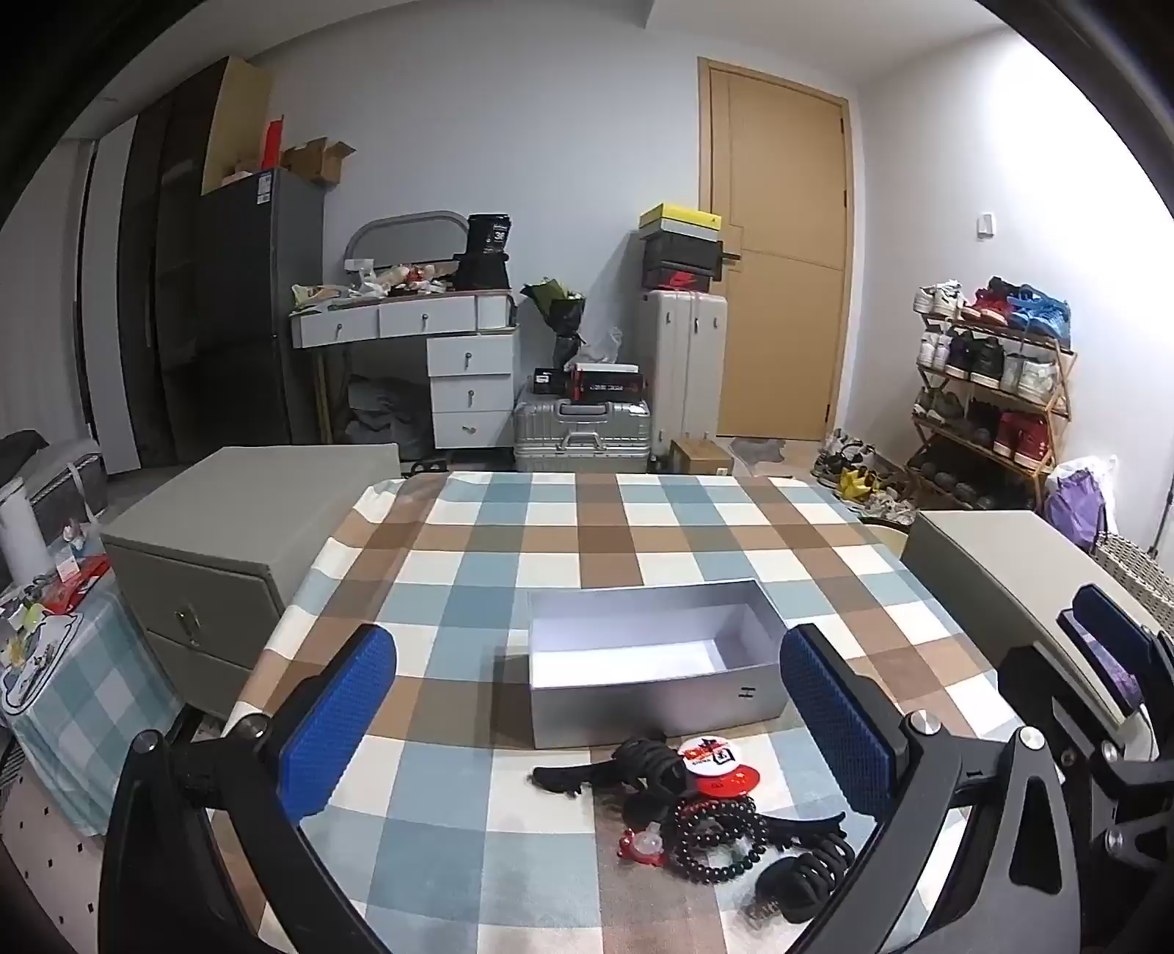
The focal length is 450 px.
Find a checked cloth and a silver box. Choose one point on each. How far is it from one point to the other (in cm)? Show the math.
Checked cloth: at (434, 833), depth ≈ 20.2 cm
Silver box: at (556, 435), depth ≈ 154.1 cm
Gap across the image ≈ 42.2 cm
Depth gap = 154.1 − 20.2 = 133.9 cm
Distance = √(gap across the image² + depth gap²) = √(42.2² + 133.9²) = 140.4 cm
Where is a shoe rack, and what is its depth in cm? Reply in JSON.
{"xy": [931, 382], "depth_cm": 141.6}
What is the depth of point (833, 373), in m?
2.201
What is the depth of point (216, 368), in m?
1.485
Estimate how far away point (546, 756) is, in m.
0.263
